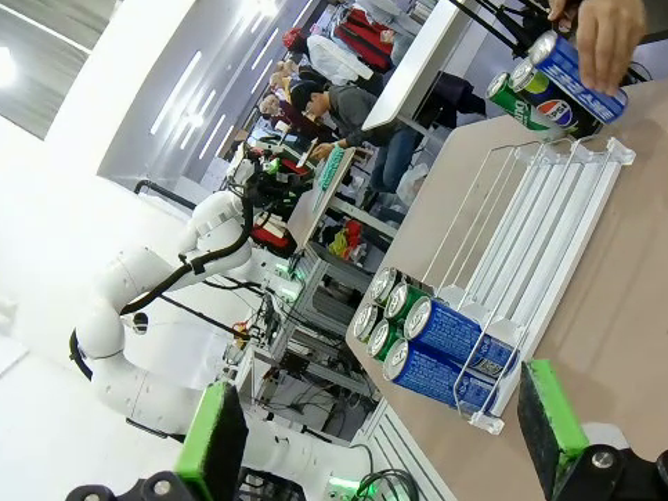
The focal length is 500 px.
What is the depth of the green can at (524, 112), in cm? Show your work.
Actual span ~ 10.6 cm
Endpoints: (493, 80), (542, 131)
Span in pixels = sqrt((542 - 493)**2 + (131 - 80)**2) = 71 px
Distance = focal length * actual span / span in pixels = 500 * 10.6 / 71 = 74.6 cm
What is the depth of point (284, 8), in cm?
481.0
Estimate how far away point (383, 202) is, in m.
3.452
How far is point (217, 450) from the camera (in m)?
0.117
